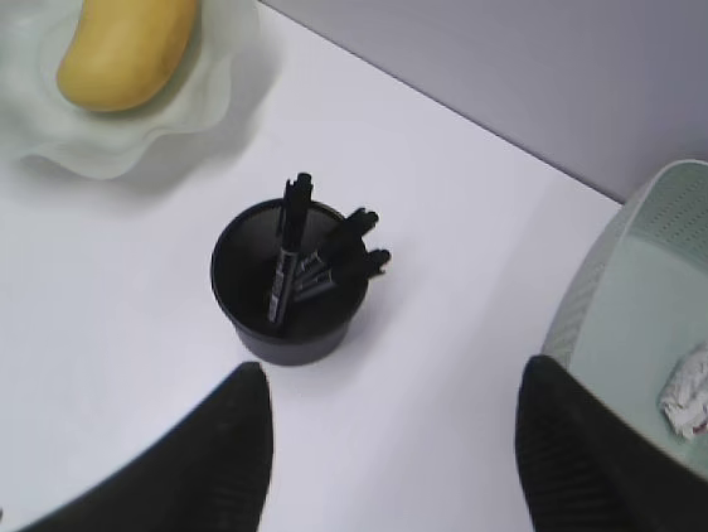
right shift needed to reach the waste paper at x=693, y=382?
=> yes
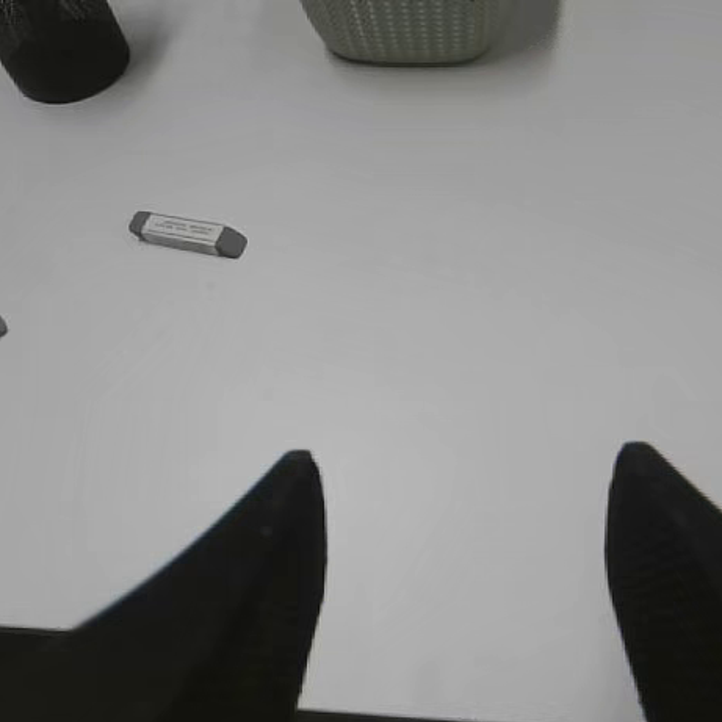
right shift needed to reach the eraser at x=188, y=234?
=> no
